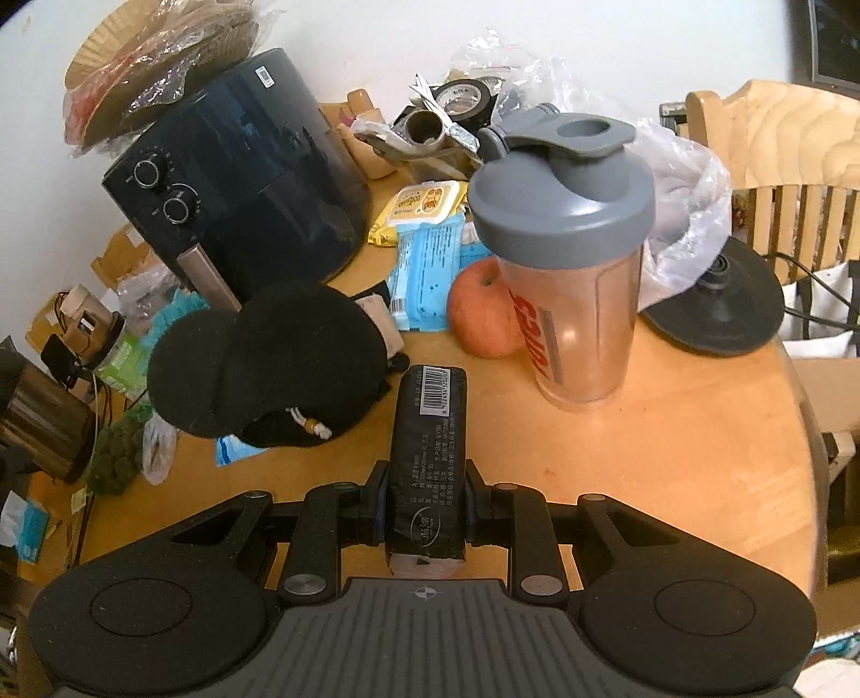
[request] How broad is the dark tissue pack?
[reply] 2.3 cm.
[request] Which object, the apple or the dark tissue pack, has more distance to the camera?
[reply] The apple.
